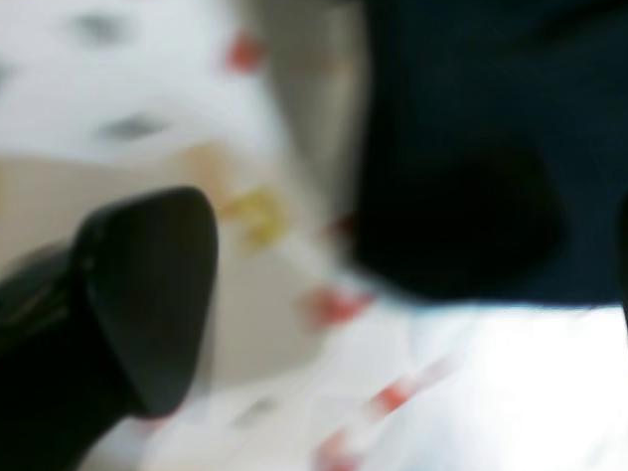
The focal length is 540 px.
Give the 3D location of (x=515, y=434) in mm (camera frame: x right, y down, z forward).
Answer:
(54, 54, 136)

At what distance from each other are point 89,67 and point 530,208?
0.101 metres

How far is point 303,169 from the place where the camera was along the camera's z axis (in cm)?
12.9

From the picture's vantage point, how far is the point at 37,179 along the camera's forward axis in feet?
0.401

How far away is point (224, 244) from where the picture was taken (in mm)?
127

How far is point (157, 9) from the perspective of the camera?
0.411 ft

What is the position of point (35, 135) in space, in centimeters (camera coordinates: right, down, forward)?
(-5.4, -2.0, 12.2)

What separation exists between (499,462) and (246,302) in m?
0.079

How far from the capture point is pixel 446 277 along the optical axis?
5.29 inches

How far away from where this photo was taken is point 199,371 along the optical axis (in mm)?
125

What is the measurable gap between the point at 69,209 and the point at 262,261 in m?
0.040

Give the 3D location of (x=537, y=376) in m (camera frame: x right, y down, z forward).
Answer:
(0.061, 0.039, 0.138)

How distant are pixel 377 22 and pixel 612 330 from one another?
105 millimetres

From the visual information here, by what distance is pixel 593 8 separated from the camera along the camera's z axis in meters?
0.124

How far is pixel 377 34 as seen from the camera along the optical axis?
0.131m

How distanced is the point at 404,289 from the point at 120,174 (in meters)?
0.068

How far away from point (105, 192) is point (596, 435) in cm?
13.9

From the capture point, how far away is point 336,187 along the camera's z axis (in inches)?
5.12
